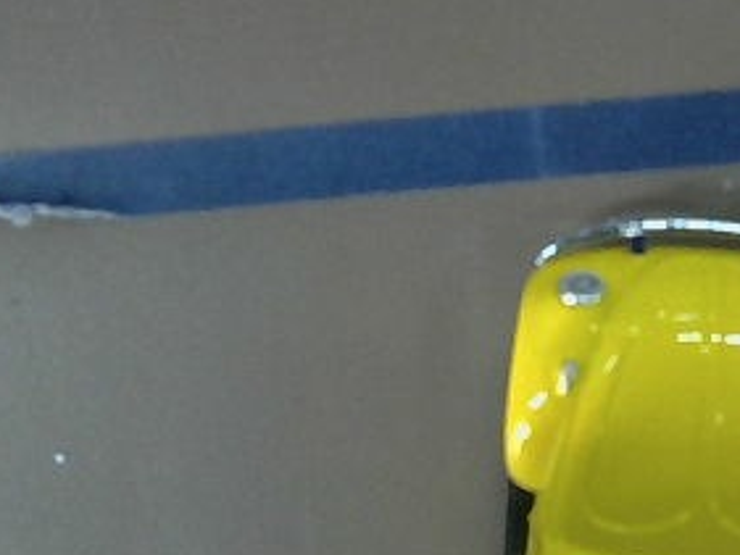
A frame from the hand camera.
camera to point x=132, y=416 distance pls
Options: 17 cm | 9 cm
17 cm
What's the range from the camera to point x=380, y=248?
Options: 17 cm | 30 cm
17 cm
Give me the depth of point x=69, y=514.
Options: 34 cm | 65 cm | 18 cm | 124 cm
18 cm
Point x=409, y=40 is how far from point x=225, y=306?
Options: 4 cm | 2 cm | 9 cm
4 cm
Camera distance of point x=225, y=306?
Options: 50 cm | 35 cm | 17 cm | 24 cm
17 cm
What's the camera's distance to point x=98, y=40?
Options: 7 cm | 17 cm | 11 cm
17 cm
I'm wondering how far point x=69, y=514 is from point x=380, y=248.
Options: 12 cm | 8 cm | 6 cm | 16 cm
6 cm
